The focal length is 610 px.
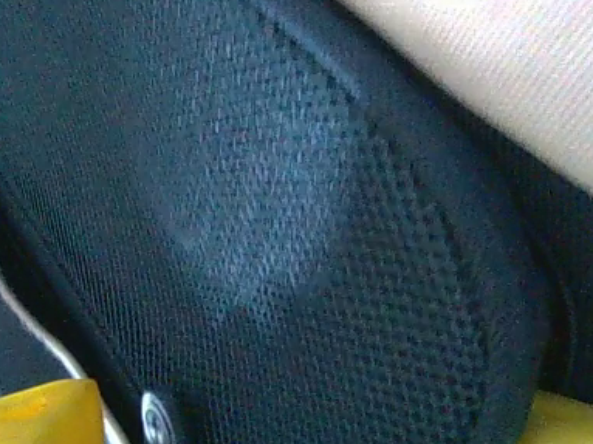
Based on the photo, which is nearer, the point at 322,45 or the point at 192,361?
the point at 322,45

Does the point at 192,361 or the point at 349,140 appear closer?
the point at 349,140

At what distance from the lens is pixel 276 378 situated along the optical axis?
0.314 ft

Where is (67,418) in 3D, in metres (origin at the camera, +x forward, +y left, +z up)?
(0.082, 0.031, -0.026)

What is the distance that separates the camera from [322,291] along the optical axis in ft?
0.28

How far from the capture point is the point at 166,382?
0.382 feet

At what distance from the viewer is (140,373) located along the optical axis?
123mm

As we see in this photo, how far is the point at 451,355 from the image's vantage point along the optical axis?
0.249 feet

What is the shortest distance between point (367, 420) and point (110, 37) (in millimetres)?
78

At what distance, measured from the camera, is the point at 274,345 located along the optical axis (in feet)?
0.31

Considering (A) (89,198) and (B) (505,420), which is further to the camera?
(A) (89,198)

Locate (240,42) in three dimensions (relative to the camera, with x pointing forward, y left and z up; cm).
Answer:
(8.7, 0.8, 2.6)

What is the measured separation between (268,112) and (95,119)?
48 mm

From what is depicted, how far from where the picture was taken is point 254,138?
89mm

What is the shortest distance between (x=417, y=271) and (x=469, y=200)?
0.036 feet

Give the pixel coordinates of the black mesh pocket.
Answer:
(296, 240)

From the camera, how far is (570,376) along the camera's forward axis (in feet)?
0.27
